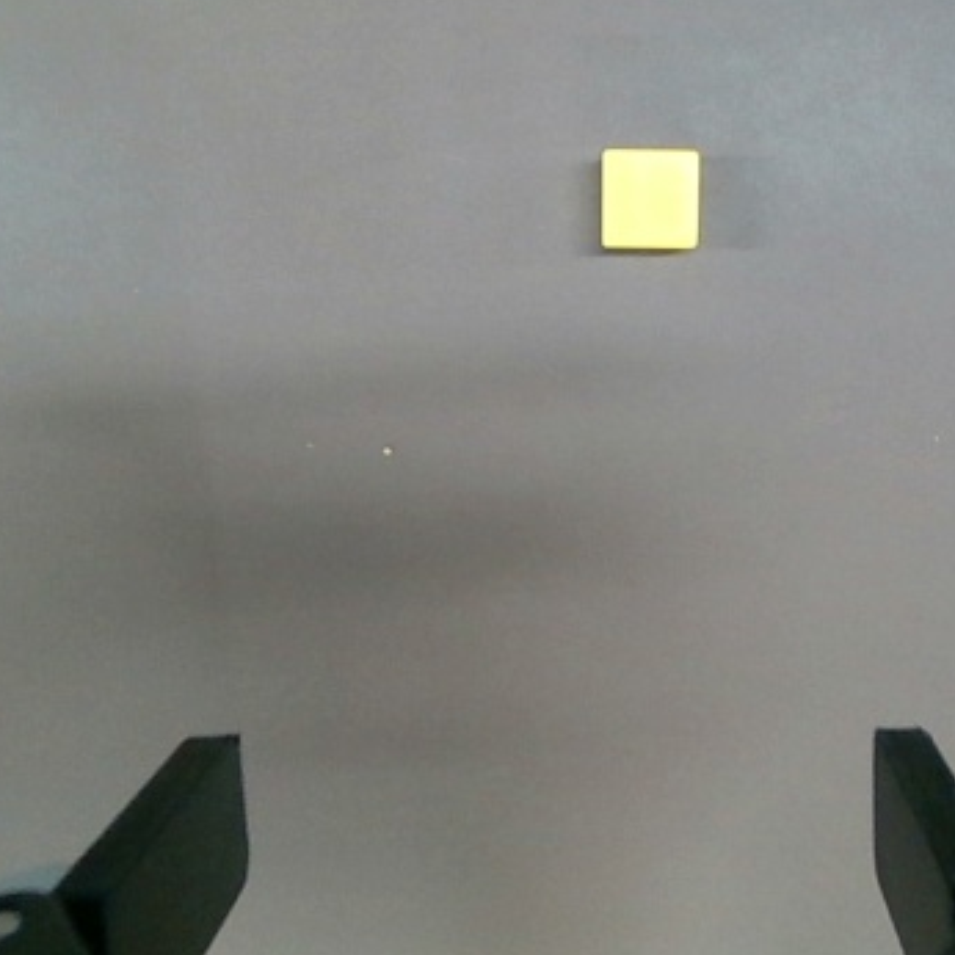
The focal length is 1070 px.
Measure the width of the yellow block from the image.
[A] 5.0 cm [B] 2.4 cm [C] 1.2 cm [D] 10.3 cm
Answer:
A
